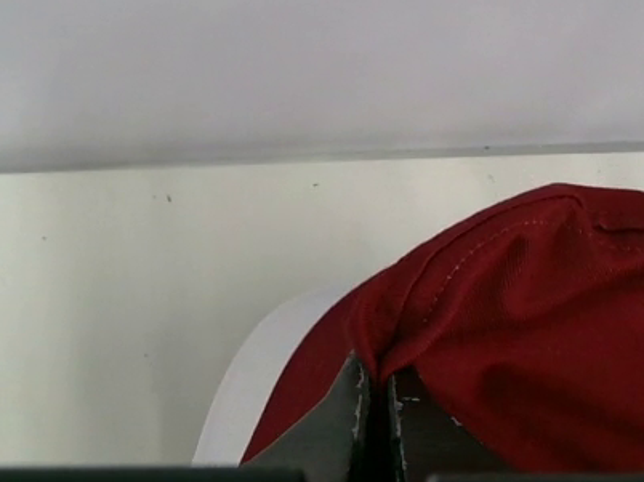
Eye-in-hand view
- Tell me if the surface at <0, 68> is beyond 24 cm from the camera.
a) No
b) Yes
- b
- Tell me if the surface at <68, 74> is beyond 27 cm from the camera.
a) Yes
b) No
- a
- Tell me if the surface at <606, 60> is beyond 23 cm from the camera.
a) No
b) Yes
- b
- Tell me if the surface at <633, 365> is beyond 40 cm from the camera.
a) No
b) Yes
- a
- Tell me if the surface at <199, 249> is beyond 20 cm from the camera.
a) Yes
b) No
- a
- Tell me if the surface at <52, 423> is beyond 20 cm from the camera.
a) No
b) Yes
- b
